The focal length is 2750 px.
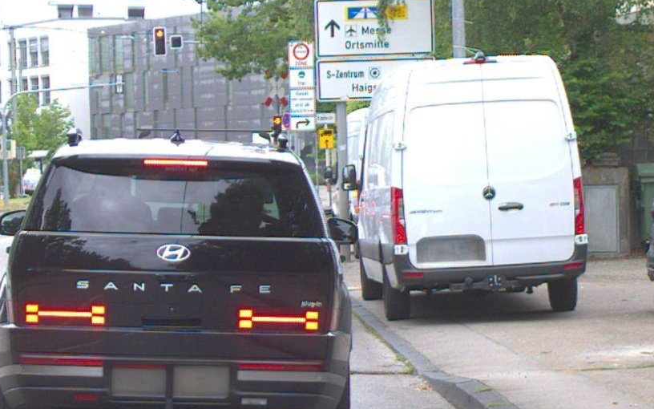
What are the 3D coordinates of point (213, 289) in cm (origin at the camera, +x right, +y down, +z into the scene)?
(-55, 41, 1339)

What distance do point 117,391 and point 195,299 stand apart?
1.93ft

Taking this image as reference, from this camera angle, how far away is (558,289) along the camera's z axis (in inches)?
1135

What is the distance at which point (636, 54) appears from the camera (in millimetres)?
43362

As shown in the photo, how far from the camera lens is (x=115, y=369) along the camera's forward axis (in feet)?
43.7

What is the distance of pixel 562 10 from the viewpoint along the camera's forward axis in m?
44.8

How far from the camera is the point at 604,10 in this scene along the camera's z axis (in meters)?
42.7

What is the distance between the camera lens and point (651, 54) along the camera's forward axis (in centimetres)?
4331

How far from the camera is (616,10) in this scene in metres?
43.1

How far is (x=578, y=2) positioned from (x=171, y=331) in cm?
3404

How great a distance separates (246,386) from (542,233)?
14.3 m

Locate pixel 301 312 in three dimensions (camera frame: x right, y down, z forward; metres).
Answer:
(-0.12, 0.52, 13.37)

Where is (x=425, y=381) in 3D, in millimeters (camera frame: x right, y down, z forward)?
(759, 1344, 21022)

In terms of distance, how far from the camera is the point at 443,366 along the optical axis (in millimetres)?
22304

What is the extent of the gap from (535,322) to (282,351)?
14.0 meters

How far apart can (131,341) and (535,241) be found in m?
14.2

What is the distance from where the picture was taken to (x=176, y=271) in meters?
13.2

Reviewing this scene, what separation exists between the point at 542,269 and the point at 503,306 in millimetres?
2925
